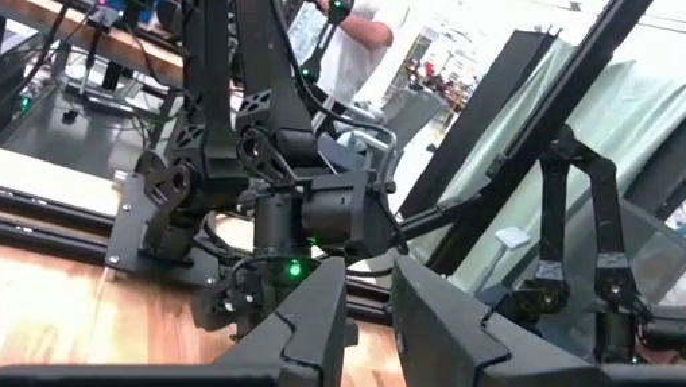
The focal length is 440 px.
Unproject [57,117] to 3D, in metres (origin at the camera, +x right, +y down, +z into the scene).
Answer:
(-1.373, -0.362, 2.063)

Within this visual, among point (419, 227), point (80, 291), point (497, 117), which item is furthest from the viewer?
point (497, 117)

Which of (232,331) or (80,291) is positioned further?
(232,331)

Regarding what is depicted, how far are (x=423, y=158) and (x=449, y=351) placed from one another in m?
3.86

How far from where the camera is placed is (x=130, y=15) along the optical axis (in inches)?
52.31

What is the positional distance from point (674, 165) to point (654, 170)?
87 millimetres

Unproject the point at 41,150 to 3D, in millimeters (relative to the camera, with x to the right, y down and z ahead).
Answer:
(-1279, -183, 1815)

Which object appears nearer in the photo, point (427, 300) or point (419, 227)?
point (427, 300)

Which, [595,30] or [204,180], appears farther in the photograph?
[595,30]

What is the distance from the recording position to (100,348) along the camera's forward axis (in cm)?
38.4

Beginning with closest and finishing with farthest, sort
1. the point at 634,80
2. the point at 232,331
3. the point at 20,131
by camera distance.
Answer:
the point at 232,331, the point at 20,131, the point at 634,80

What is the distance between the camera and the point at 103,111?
2213 mm

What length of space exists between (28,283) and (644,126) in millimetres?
2698

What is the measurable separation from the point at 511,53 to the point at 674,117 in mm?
1258

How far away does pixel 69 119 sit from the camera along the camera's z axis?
2062 mm

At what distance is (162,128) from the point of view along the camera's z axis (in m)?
2.40

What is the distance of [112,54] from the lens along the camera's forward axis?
1264mm

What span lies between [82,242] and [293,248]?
0.834 feet

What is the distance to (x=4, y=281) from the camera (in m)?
0.39

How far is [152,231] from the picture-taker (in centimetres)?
48.7

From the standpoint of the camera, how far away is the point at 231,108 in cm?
46.5

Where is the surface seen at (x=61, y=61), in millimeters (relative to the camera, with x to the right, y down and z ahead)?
(-1453, -681, 2220)

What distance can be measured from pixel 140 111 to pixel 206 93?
7.120ft
